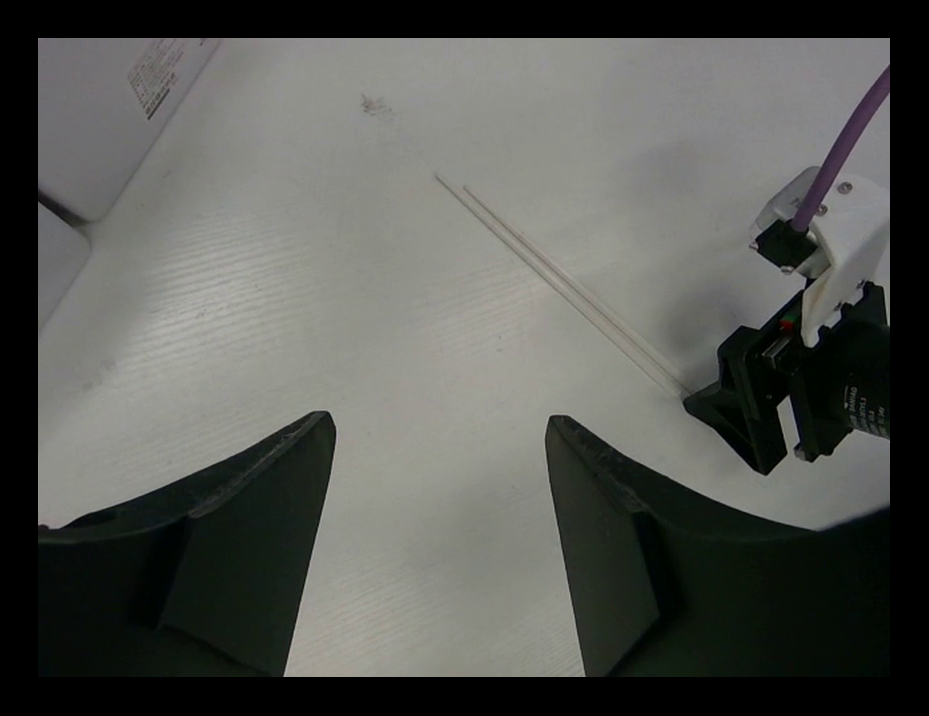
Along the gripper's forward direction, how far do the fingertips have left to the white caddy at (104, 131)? 16.2 centimetres
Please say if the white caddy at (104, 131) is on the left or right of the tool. left
